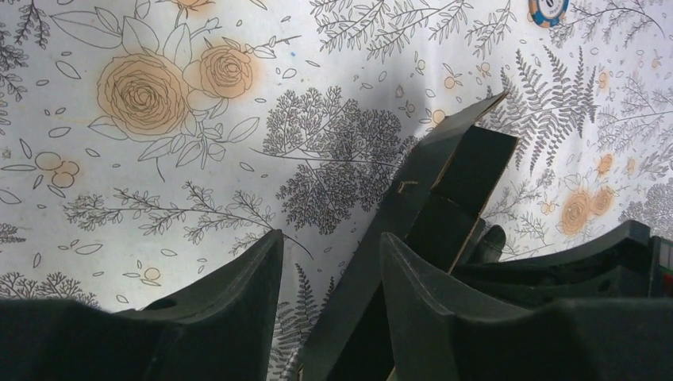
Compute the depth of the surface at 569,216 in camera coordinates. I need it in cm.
Around 32.2 centimeters.

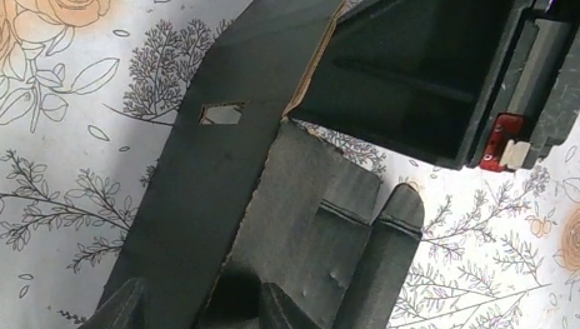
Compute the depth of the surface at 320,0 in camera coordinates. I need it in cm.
Around 16.7 centimeters.

